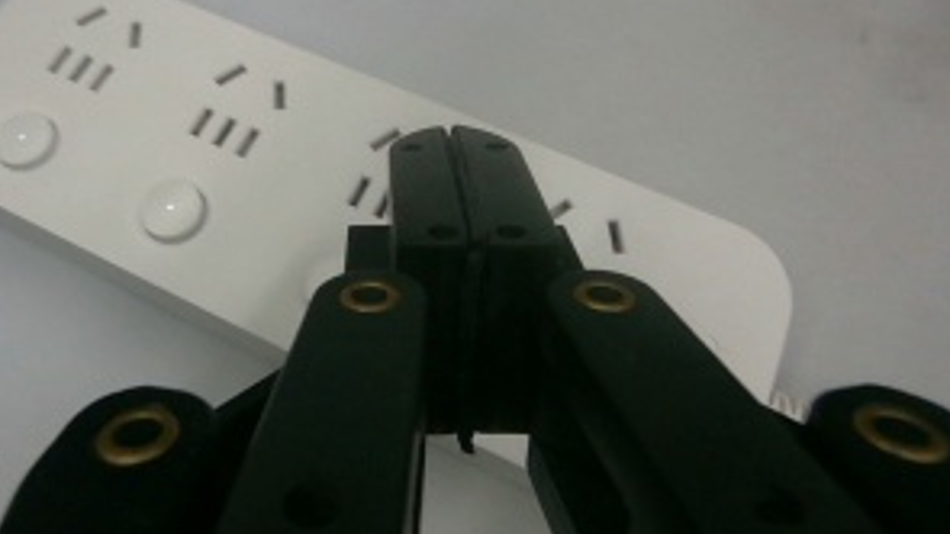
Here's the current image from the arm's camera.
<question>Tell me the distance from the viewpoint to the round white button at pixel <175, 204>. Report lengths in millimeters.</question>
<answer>159 mm</answer>
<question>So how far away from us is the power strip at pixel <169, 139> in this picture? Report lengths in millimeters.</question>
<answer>166 mm</answer>
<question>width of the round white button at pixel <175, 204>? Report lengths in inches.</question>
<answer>0.6 in</answer>
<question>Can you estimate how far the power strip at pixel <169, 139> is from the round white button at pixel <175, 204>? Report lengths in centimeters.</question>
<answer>1.8 cm</answer>
